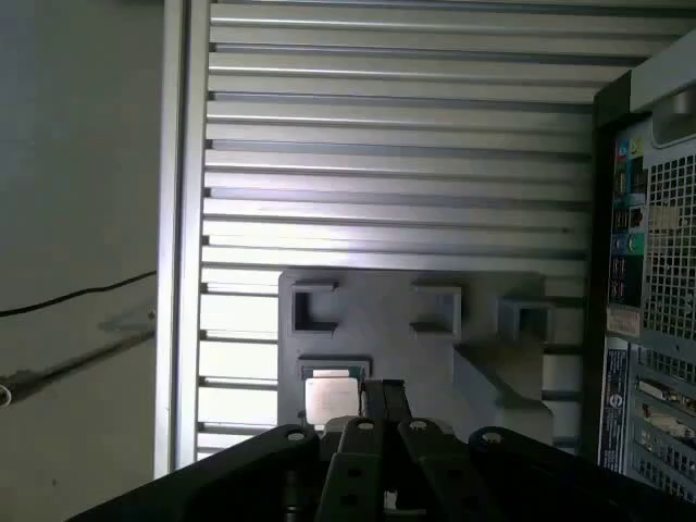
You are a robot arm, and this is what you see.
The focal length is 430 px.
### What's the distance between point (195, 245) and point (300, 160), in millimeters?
112 mm.

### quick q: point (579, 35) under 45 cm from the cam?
Yes.

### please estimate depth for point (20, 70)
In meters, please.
1.197 m.

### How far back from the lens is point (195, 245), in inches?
14.0 in.

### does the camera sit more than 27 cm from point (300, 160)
Yes.

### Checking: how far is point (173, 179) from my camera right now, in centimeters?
35.3 cm.

